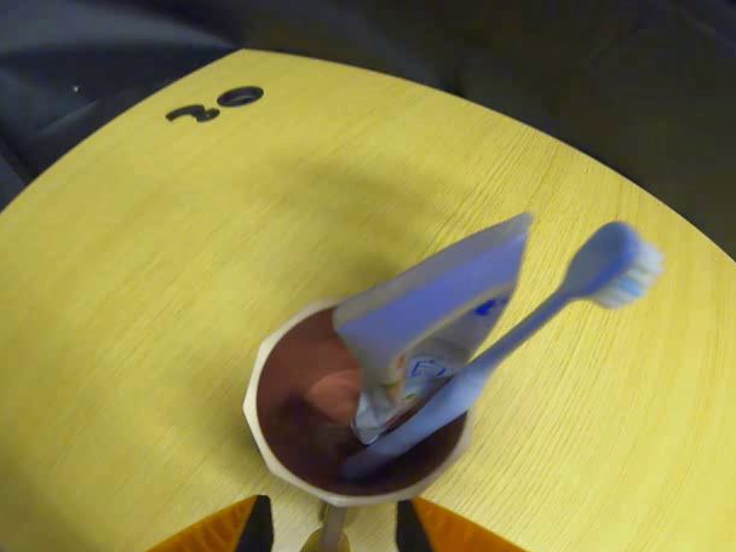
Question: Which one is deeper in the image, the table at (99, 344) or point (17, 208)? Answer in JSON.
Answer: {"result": "point (17, 208)"}

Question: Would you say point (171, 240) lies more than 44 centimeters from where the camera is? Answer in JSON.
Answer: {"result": false}

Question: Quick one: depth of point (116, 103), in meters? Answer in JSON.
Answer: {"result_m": 0.465}

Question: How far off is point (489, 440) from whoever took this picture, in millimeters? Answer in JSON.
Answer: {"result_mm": 202}

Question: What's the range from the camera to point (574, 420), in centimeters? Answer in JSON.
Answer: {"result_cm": 21.0}

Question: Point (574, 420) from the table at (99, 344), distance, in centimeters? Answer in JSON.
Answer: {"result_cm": 32.5}

